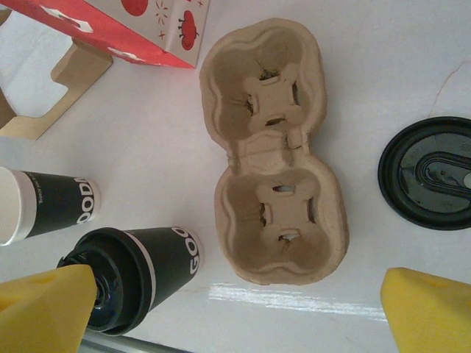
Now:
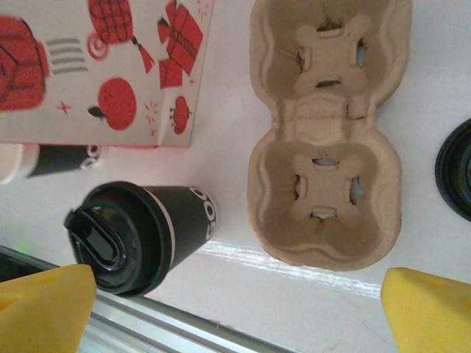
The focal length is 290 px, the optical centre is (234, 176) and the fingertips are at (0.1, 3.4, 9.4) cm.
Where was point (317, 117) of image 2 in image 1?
[262, 151]
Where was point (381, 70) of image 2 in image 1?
[308, 107]
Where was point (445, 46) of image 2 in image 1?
[364, 79]
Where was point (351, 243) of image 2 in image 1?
[311, 257]
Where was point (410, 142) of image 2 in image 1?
[353, 161]
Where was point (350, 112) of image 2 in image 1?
[290, 143]
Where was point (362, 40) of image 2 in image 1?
[295, 83]
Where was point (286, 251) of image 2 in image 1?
[255, 273]
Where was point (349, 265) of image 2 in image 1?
[309, 278]
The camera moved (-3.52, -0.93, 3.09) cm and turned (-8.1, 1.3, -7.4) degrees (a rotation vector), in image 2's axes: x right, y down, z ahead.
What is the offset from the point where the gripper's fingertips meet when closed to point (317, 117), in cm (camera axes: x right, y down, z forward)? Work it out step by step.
Same point in image 1: (262, 151)
Lens distortion: small
With the camera's turn undone = (262, 151) rotated by (8.1, -1.3, 7.4) degrees = (262, 113)
Parallax in x = 262 - 317 = -55 px
Pixels from centre = 262 - 234 = 28 px
Depth = (focal length · move right - pixels from centre · move ahead) / parallax = (290 · (-3.52) - 28 · 3.09) / (-55) = (-1020.8 - 86.52) / (-55) = -1107.32 / (-55) = 20.1 cm
Right of the camera = (x - centre x) · depth / focal length = (317 - 234) · 20.1 / 290 = 5.8 cm
Down from the camera = (y - centre y) · depth / focal length = (117 - 176) · 20.1 / 290 = -4.1 cm
From the fingertips = (right, down, depth) - fingertips = (5.8, -4.1, 20.1) - (0.1, 3.4, 9.4) = (5.7, -7.5, 10.7) cm
If I closed now, would that point be between the fingertips? no
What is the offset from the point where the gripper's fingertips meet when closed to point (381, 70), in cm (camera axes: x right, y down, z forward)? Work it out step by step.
Same point in image 1: (308, 107)
Lens distortion: small
With the camera's turn undone = (308, 107) rotated by (8.1, -1.3, 7.4) degrees = (315, 73)
Parallax in x = 315 - 381 = -66 px
Pixels from centre = 315 - 234 = 81 px
Depth = (focal length · move right - pixels from centre · move ahead) / parallax = (290 · (-3.52) - 81 · 3.09) / (-66) = (-1020.8 - 250.29) / (-66) = -1271.09 / (-66) = 19.3 cm
Right of the camera ≈ 10.0 cm
Down from the camera ≈ -7.1 cm
From the fingertips = (right, down, depth) - fingertips = (10.0, -7.1, 19.3) - (0.1, 3.4, 9.4) = (9.9, -10.5, 9.9) cm
If I closed now, would that point be between the fingertips? no
